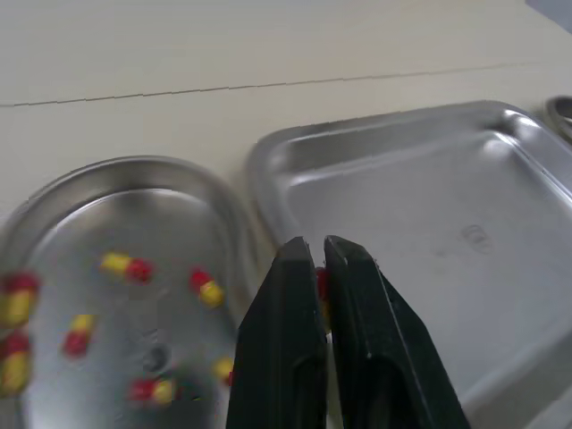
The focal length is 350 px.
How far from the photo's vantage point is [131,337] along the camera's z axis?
0.509 feet

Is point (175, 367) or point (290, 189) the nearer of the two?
point (175, 367)

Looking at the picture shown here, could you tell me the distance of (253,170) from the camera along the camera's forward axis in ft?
0.667

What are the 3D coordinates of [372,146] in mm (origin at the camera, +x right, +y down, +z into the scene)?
(64, -52, 266)

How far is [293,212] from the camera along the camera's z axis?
21.9 cm

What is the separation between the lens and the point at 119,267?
171mm

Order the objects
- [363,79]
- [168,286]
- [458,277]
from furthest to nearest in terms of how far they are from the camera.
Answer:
1. [363,79]
2. [458,277]
3. [168,286]

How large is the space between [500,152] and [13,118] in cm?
38.2

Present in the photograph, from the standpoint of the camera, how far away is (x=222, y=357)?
0.523ft

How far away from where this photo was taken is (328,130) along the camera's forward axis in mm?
243

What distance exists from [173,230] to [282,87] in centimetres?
17.6

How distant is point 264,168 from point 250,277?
0.212ft

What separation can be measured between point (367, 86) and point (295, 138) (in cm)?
15.5

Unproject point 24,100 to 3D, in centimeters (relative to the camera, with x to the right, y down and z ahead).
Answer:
(-17.1, -7.5, 22.6)

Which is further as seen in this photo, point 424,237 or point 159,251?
point 424,237

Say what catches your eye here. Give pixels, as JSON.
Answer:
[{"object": "red-yellow capsule", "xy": [319, 278]}]

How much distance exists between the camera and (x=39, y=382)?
13.5 centimetres

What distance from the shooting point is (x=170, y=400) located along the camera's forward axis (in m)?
0.145
